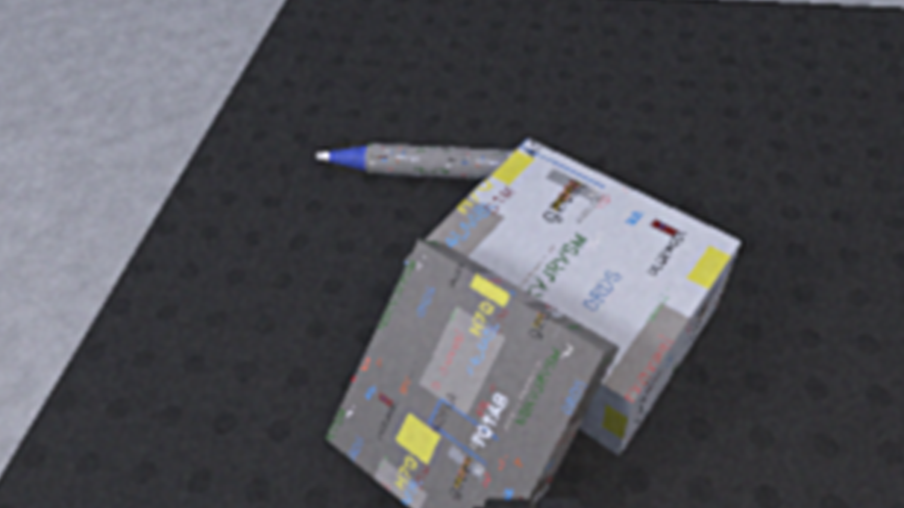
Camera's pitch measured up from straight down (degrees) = 38 deg
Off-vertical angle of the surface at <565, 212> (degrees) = 90 deg
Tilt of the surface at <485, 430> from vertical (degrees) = 49 deg
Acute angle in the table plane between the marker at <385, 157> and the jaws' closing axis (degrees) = 7 deg
